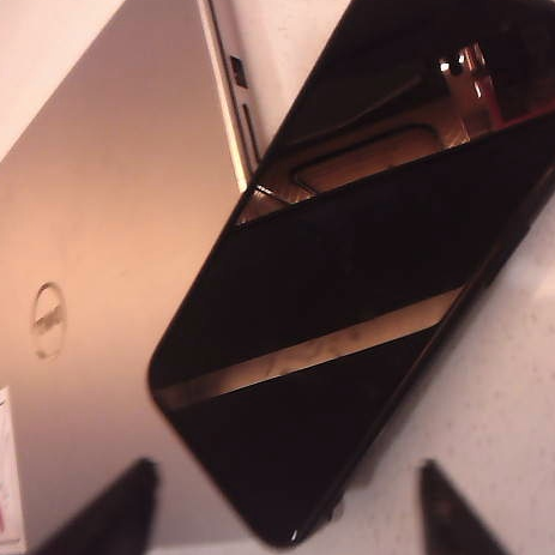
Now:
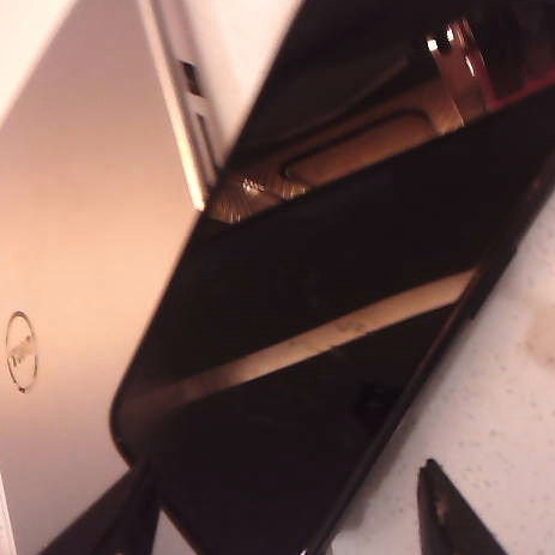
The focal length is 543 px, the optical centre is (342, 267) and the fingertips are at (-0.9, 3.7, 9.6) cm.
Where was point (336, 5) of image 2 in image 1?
[374, 16]
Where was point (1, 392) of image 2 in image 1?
[23, 361]
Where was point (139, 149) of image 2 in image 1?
[187, 133]
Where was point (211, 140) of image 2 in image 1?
[254, 130]
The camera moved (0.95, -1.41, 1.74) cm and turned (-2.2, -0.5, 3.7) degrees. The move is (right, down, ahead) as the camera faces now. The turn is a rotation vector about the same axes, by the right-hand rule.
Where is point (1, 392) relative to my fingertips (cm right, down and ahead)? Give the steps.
Same point in image 1: (23, 361)
Lens distortion: small
With the camera's turn undone = (23, 361) rotated by (2.2, 0.5, -3.7) degrees = (37, 359)
Shift in x = 37 − 1 = 36 px
Pixels from centre = 37 − 342 = -305 px
Depth = (focal length × move right − pixels from centre × move ahead) ÷ shift = (543 × 0.95 − (-305) × 1.74) ÷ 36 = (515.85 − (-530.7)) ÷ 36 = 1046.55 ÷ 36 = 29.1 cm
Right of the camera ≈ -18.1 cm
Down from the camera ≈ 6.6 cm
Offset = (right, down, depth) − fingertips = (-18.1, 6.6, 29.1) − (-0.9, 3.7, 9.6) = (-17.2, 2.9, 19.5) cm
Between the fingers? no
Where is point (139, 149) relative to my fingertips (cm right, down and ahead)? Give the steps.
Same point in image 1: (187, 133)
Lens distortion: small
With the camera's turn undone = (187, 133) rotated by (2.2, 0.5, -3.7) degrees = (182, 121)
Shift in x = 182 − 139 = 43 px
Pixels from centre = 182 − 342 = -160 px
Depth = (focal length × move right − pixels from centre × move ahead) ÷ shift = (543 × 0.95 − (-160) × 1.74) ÷ 43 = (515.85 − (-278.4)) ÷ 43 = 794.25 ÷ 43 = 18.5 cm
Right of the camera = (x − centre x) × depth ÷ focal length = (139 − 342) × 18.5 ÷ 543 = -6.9 cm
Down from the camera = (y − centre y) × depth ÷ focal length = (149 − 267) × 18.5 ÷ 543 = -4.0 cm
Offset = (right, down, depth) − fingertips = (-6.9, -4.0, 18.5) − (-0.9, 3.7, 9.6) = (-6.0, -7.7, 8.9) cm
Between the fingers? no
